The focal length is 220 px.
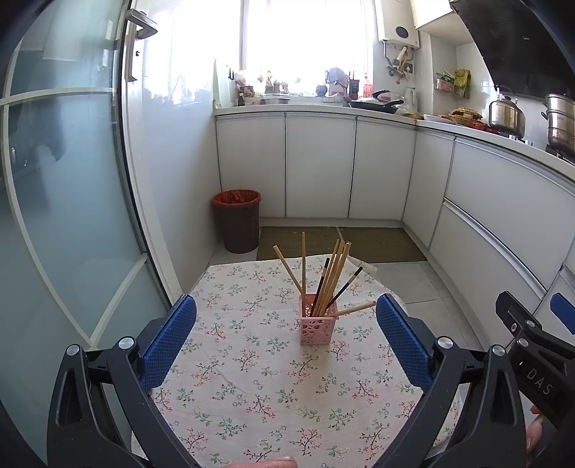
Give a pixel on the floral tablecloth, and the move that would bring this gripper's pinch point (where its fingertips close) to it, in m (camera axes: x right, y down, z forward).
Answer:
(251, 378), offset (-0.072, 0.253, 0.248)

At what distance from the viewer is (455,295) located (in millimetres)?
832

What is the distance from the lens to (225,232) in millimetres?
1168

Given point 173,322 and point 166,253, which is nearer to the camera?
point 173,322

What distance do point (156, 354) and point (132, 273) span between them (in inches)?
16.21

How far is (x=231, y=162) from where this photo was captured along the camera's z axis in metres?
1.237

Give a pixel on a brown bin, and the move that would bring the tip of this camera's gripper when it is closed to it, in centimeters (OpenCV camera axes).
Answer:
(237, 220), offset (-25.6, -11.2, 97.8)

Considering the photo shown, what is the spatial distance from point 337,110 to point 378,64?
0.884 metres

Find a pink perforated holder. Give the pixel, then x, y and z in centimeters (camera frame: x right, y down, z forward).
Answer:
(317, 325), at (6.0, 17.8, 41.4)

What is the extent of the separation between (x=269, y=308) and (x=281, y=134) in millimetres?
962

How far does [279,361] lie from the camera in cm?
41.6

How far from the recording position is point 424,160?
1056 millimetres

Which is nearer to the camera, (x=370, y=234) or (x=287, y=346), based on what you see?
(x=287, y=346)

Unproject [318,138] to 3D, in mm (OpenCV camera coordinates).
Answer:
(177, -548, 1158)

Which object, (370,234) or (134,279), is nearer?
(134,279)

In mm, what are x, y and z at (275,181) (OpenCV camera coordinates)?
(-69, -321, 1295)

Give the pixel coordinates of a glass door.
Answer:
(72, 201)

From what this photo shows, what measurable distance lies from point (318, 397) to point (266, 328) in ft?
0.684

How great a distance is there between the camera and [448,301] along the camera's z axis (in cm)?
83.8

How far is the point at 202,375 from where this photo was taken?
371 mm

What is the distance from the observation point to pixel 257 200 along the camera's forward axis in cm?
112.4
